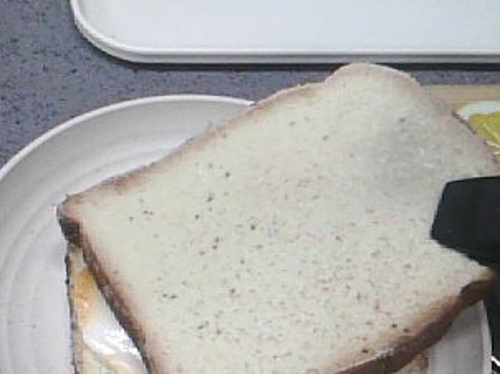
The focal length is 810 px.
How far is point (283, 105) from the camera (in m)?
0.303
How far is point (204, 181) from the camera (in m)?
0.290
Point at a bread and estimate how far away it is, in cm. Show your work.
Location: (272, 270)
Edge pixels: (137, 345), (486, 148)
Size in the image = √((486 − 137)² + (345 − 148)²) = 401 px
Physical size ≈ 14.3 cm
Depth = focal length × physical size / size in the image = 810 × 14.3 / 401 = 28.9 cm
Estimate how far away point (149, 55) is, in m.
0.387
